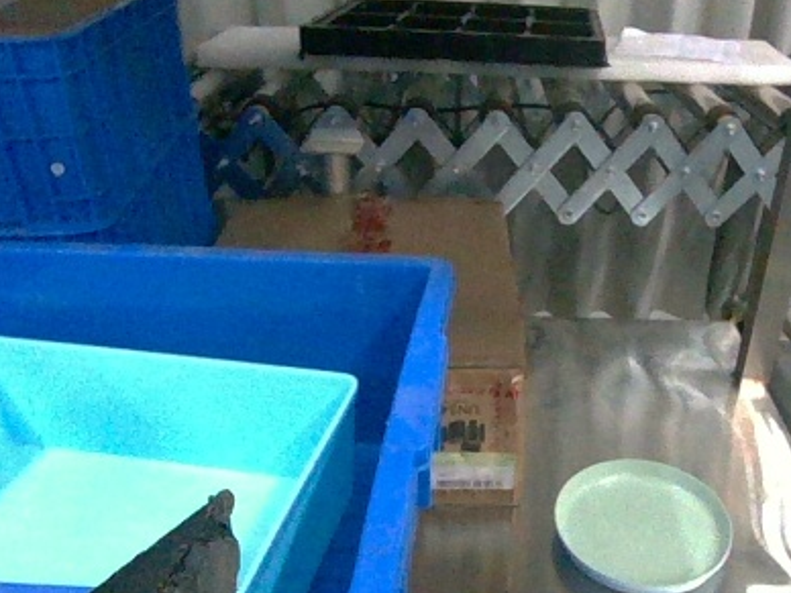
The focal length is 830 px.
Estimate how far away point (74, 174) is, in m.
0.70
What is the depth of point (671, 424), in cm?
102.7
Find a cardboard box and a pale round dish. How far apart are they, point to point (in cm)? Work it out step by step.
Cardboard box: at (459, 231), depth ~ 108.9 cm
Pale round dish: at (645, 528), depth ~ 86.4 cm
Difference in the image plane ~ 40.2 cm
Depth difference = 108.9 - 86.4 = 22.5 cm
Total distance = sqrt(difference in the image plane**2 + depth difference**2) = sqrt(40.2**2 + 22.5**2) = 46.1 cm
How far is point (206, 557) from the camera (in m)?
0.09
